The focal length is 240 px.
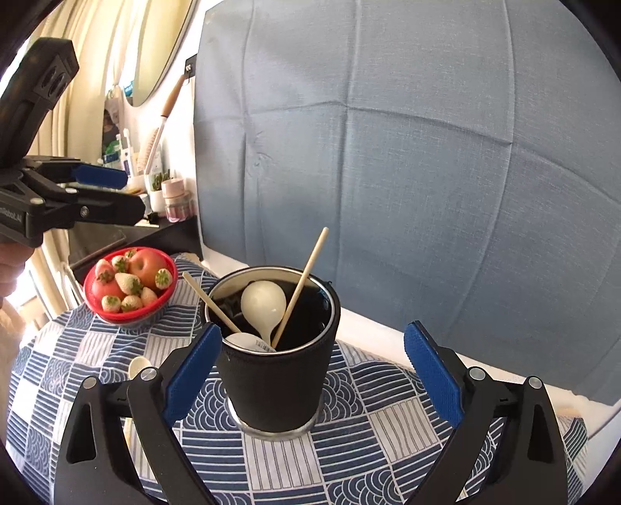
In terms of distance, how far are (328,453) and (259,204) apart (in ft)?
1.276

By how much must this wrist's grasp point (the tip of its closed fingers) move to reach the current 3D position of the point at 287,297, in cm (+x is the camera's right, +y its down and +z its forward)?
(-2.2, 0.0, 9.2)

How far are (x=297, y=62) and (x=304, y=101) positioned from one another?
0.068 m

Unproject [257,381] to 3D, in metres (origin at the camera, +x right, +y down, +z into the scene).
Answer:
(-0.036, 0.085, 0.147)

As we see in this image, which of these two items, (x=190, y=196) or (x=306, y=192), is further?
(x=190, y=196)

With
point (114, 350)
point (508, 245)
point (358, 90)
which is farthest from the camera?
point (114, 350)

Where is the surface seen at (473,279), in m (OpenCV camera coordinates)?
(0.210, 0.027, 0.253)

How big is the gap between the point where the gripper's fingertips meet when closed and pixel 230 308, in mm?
103

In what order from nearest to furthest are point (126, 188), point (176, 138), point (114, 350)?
point (114, 350)
point (176, 138)
point (126, 188)

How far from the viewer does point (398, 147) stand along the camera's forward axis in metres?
0.248

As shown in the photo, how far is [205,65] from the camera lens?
351 millimetres

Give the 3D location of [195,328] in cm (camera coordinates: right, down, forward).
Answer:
(-18.1, 11.0, 33.8)

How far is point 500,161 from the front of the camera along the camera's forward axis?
0.605 ft

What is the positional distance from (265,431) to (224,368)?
0.117 metres

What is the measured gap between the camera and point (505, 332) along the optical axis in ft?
0.798

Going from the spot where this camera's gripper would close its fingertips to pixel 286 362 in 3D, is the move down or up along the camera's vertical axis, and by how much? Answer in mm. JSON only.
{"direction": "down", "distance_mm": 28}

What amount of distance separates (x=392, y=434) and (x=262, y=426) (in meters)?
0.150

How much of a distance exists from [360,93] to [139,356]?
0.473 meters

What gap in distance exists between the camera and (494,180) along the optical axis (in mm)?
196

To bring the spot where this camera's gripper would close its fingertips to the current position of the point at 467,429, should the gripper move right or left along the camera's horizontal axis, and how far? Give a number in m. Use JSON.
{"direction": "right", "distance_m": 0.043}

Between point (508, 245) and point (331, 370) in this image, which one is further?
point (331, 370)

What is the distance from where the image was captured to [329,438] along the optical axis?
21.2 cm

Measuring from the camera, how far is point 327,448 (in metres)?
0.201

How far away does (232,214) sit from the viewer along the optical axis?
1.533 feet

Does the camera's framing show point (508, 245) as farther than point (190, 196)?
No

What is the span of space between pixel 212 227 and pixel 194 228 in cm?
8.0

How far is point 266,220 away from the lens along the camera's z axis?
41.6 cm
